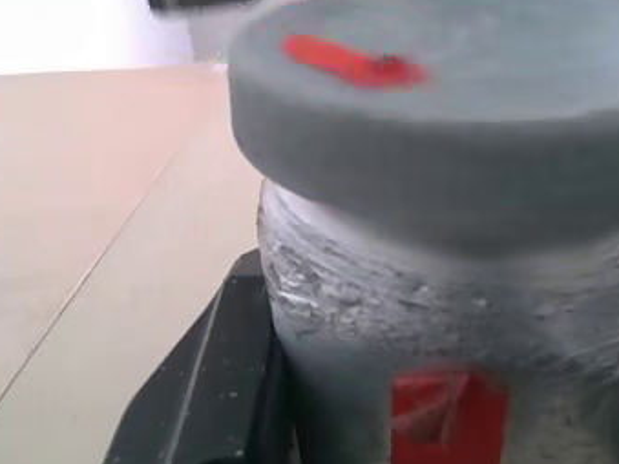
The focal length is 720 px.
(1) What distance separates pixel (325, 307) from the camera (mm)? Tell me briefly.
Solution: The distance from the camera to pixel (325, 307) is 63 mm.
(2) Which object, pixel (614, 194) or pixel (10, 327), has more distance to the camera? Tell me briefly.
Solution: Out of pixel (614, 194) and pixel (10, 327), the one further from the camera is pixel (10, 327).
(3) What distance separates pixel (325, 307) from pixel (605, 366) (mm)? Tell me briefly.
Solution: The actual distance between pixel (325, 307) and pixel (605, 366) is close to 24 mm.
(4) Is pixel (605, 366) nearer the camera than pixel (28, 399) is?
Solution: Yes
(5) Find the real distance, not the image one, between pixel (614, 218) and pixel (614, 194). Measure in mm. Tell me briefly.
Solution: Straight-line distance, pixel (614, 218) to pixel (614, 194): 2 mm.
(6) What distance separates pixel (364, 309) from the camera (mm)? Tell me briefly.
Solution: In this image, the depth of pixel (364, 309) is roughly 61 mm.
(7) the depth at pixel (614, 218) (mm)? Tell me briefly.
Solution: The distance from the camera to pixel (614, 218) is 53 mm.
